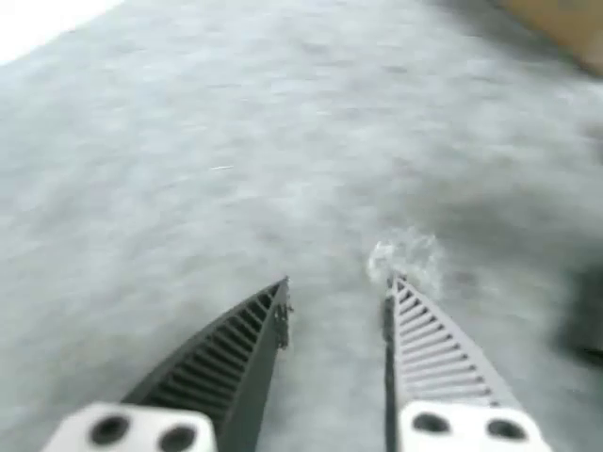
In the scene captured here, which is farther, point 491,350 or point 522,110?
point 522,110

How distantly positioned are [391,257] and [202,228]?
9.6 centimetres

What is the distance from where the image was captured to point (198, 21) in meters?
0.292

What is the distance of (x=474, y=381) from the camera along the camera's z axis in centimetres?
8.6

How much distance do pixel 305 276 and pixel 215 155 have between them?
9.1cm

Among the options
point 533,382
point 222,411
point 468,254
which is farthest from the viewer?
point 468,254

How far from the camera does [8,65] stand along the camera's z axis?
0.322 metres

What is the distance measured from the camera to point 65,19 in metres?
0.331

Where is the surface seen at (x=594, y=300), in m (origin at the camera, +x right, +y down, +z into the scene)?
(0.112, 0.028, 0.162)

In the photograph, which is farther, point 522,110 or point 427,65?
point 427,65

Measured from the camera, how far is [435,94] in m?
0.221

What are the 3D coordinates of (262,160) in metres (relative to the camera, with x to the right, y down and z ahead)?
(-0.021, -0.035, 0.228)

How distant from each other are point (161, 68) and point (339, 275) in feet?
0.619

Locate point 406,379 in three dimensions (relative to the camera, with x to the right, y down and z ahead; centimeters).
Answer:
(2.1, 3.1, 8.6)

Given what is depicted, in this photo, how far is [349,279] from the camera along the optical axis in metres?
0.188

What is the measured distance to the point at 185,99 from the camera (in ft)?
0.860

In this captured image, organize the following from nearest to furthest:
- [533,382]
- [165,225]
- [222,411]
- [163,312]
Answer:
[222,411], [533,382], [163,312], [165,225]

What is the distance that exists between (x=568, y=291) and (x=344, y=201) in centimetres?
9.9

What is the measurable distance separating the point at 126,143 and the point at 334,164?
13.0 centimetres

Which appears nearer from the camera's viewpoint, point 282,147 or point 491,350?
point 491,350

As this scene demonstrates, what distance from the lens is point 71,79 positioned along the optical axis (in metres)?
0.297

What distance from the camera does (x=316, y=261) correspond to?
0.641 feet

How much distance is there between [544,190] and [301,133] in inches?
4.72
